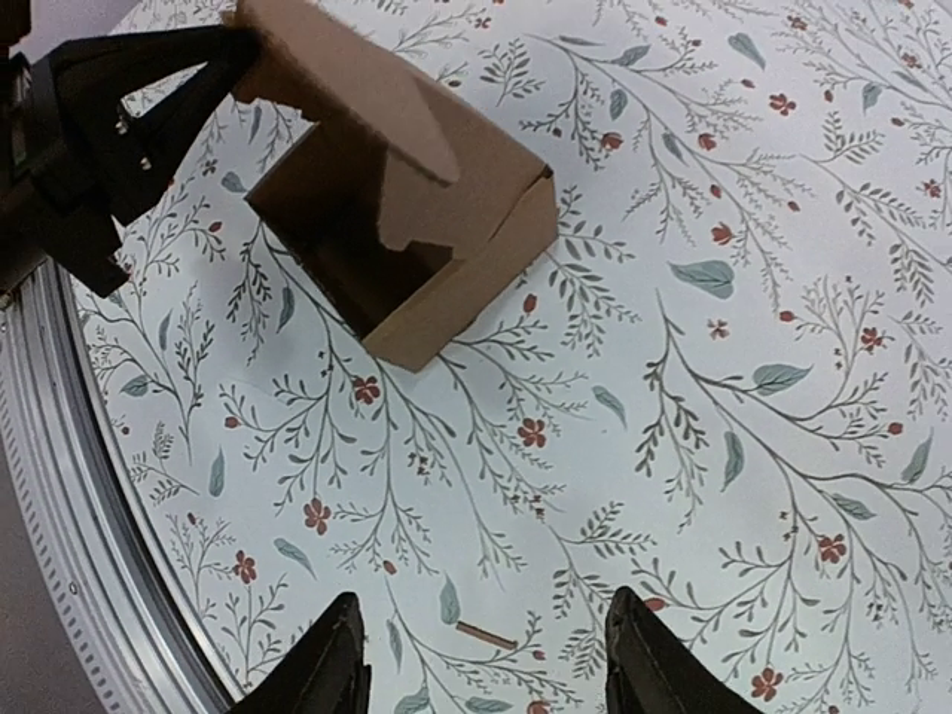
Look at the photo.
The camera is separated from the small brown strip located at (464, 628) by 0.226 m.
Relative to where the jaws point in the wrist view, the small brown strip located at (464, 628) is 0.131 m down.
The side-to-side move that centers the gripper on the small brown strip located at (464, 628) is 0.007 m left.
